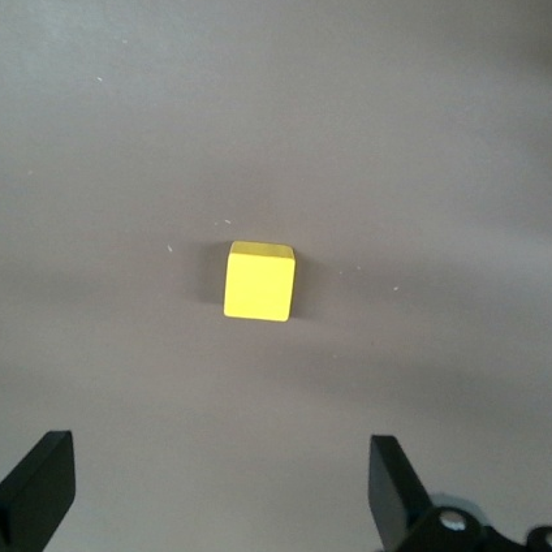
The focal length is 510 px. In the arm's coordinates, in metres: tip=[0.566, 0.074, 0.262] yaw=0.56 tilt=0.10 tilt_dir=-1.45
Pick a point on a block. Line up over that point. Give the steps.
Block: pixel (259, 281)
Where the gripper would land: (255, 283)
Error right in the picture ≈ 0.003 m
Error up in the picture ≈ 0.001 m
Picture right, in the arm's axes = (cos(yaw), sin(yaw)) = (cos(0.56), sin(0.56)) = (0.847, 0.531)
Picture up, in the arm's axes = (-sin(yaw), cos(yaw)) = (-0.531, 0.847)
Move = error right × picture right + error up × picture up = 0.003 × (0.847, 0.531) + 0.001 × (-0.531, 0.847) = (0.002, 0.002) m
Goal = tip + move = (0.566, 0.074) + (0.002, 0.002) = (0.568, 0.076) m
Length of the move = √(0.002² + 0.002²) = 0.003 m
Already lined up (within 0.02 m)? 0.003 < 0.02, so yes
